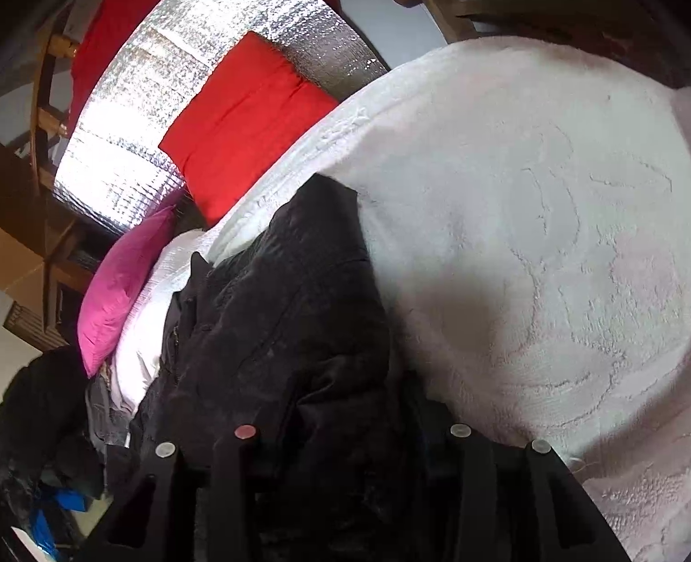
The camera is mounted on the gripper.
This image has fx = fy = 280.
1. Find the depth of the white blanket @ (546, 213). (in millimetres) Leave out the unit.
107
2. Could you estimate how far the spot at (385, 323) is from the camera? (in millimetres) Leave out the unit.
127
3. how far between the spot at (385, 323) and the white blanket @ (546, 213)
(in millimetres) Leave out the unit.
99
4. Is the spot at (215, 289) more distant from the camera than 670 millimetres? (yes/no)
no
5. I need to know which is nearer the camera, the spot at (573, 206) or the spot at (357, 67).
spot at (573, 206)
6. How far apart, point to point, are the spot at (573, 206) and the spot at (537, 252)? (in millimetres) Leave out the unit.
35
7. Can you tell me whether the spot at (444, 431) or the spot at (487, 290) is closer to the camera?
spot at (444, 431)
